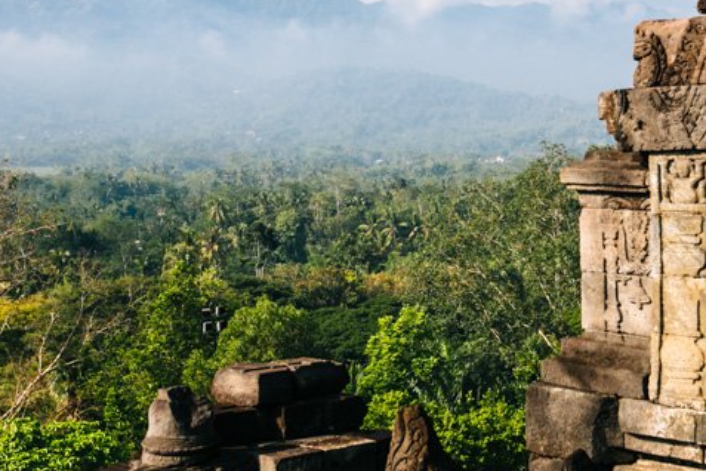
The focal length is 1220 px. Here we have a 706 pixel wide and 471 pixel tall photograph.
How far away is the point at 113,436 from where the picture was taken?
2476 cm

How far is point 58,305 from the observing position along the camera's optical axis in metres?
35.9

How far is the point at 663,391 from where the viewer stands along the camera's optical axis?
6.80 metres

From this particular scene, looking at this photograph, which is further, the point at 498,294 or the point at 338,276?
the point at 338,276

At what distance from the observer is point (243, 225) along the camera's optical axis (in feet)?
259

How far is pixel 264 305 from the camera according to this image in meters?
36.1

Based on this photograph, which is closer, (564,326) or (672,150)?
(672,150)

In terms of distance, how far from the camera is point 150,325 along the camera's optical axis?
108ft

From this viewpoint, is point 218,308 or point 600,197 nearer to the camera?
point 600,197

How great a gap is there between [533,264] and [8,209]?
643 inches

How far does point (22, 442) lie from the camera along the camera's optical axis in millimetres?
22781

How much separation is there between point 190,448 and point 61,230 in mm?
54436

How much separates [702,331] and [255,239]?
67327 mm

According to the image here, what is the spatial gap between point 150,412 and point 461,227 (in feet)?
123

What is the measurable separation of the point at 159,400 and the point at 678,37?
3939 millimetres

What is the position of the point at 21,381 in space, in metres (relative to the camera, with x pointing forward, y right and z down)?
(34.18, -8.81, 3.84)

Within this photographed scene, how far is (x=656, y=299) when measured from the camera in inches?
270

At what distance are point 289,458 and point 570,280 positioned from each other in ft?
98.5

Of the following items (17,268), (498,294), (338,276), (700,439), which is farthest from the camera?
(338,276)

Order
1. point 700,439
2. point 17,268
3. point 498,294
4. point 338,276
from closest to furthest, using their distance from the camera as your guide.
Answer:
point 700,439 → point 17,268 → point 498,294 → point 338,276

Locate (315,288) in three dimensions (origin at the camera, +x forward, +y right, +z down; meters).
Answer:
(52.23, -1.51, 2.19)

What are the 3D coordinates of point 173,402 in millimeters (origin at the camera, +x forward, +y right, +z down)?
(7938, -1112, 1037)

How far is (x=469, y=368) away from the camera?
1504 inches
